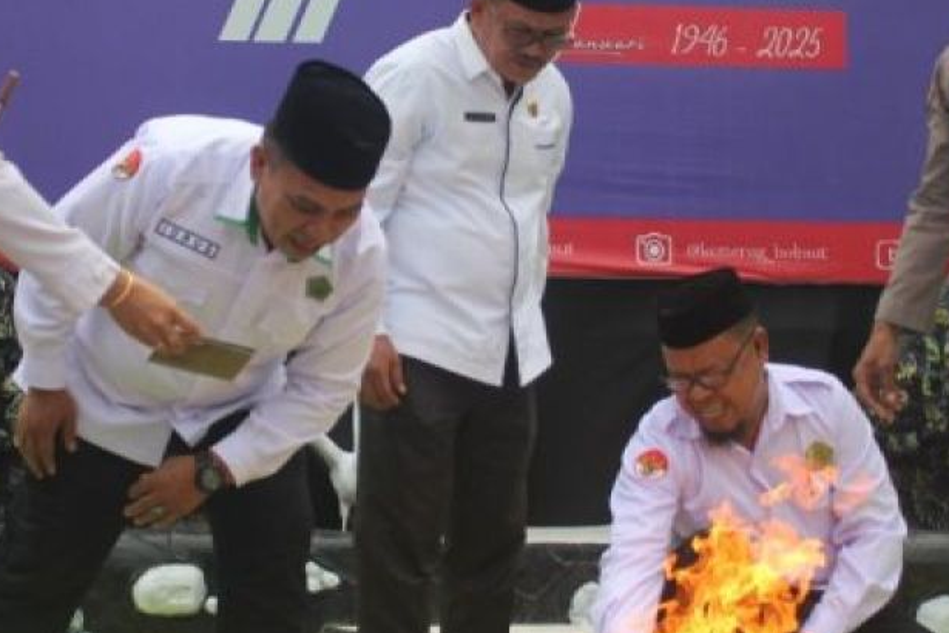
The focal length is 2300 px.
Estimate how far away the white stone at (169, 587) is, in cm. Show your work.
Endpoints: (130, 590), (208, 590)
Physical span ≈ 21.7 cm
Span in the image = 208 - 130 = 78 px
Depth = focal length × physical span / span in the image = 2300 × 21.7 / 78 = 639.9 cm
